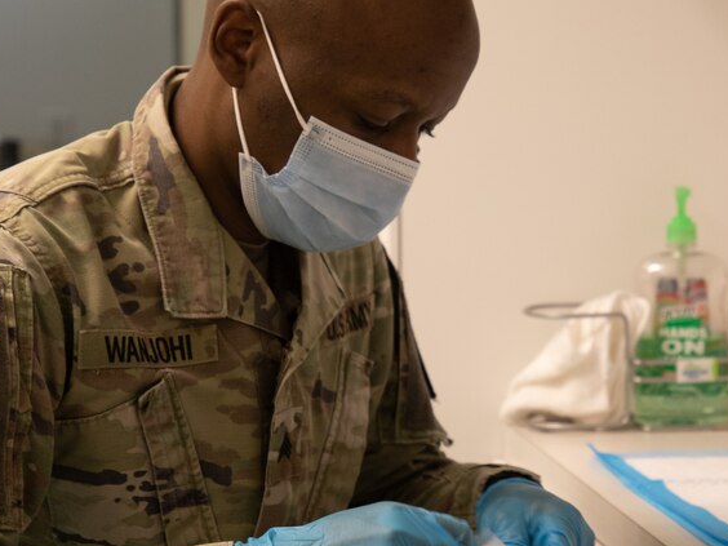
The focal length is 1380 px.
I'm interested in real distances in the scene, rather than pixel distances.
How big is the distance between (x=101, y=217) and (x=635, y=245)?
848mm

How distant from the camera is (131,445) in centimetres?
115

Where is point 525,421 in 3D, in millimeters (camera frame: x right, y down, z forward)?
(208, 191, 1761)

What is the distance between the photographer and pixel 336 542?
1.03 meters

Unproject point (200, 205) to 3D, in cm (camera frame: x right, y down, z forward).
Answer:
(-14, -6, 121)

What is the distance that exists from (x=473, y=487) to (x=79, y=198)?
18.8 inches

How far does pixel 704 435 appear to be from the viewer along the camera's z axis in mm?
1672

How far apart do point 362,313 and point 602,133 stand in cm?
56

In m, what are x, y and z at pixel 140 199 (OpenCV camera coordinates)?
(-0.19, -0.06, 1.20)

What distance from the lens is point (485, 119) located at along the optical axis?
1765 mm

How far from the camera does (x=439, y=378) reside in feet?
5.83

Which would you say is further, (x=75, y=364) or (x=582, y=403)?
(x=582, y=403)

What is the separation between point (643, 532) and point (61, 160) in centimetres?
62

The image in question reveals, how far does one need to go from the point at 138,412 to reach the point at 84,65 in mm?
4145

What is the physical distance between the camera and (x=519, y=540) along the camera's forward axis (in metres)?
1.24

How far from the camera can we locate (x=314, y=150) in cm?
116

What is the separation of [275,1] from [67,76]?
4.12 meters

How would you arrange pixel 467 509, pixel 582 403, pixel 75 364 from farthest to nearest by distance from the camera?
pixel 582 403 → pixel 467 509 → pixel 75 364

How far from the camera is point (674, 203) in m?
1.81

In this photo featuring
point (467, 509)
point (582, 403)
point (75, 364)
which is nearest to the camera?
point (75, 364)

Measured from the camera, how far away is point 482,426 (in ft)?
5.86

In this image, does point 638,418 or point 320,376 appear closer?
point 320,376
